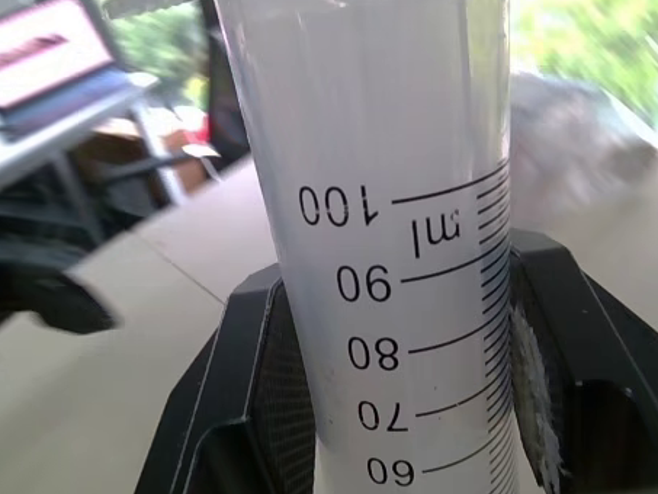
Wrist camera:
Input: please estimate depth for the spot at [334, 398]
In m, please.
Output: Approximately 0.084 m.
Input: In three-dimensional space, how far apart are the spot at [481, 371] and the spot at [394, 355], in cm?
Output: 1.4 cm or so.
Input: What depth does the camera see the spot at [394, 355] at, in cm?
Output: It's about 7.8 cm away.
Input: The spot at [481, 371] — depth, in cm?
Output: Roughly 8.2 cm from the viewpoint.
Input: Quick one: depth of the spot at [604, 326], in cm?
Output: I'd say 6.5 cm.
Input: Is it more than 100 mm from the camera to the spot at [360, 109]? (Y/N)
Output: N
